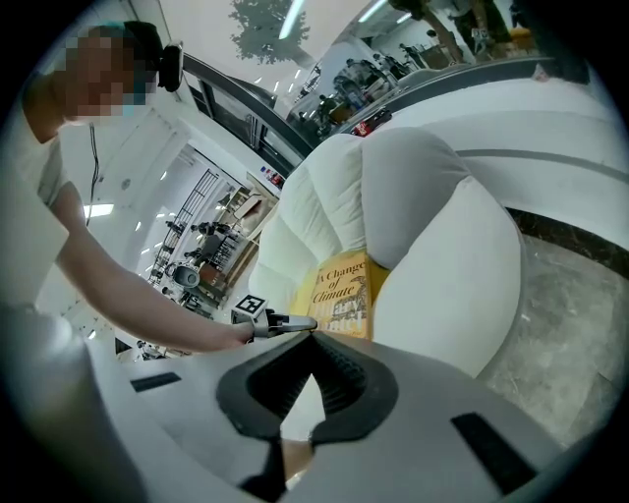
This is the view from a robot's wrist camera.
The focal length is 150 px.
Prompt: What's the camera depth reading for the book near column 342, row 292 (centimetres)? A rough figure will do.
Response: Roughly 35 cm.

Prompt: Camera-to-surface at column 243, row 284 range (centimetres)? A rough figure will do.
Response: Roughly 206 cm.

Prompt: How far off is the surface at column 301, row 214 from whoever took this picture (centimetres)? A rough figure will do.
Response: Roughly 55 cm.

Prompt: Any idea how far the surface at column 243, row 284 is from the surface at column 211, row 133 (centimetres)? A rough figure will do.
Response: Roughly 217 cm.

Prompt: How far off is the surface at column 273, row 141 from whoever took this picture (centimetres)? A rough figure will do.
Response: Roughly 154 cm.

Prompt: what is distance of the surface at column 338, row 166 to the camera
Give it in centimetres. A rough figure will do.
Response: Roughly 38 cm.

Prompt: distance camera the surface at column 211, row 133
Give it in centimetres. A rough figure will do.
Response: Roughly 139 cm.

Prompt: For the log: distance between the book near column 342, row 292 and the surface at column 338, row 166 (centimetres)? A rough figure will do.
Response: Roughly 34 cm.

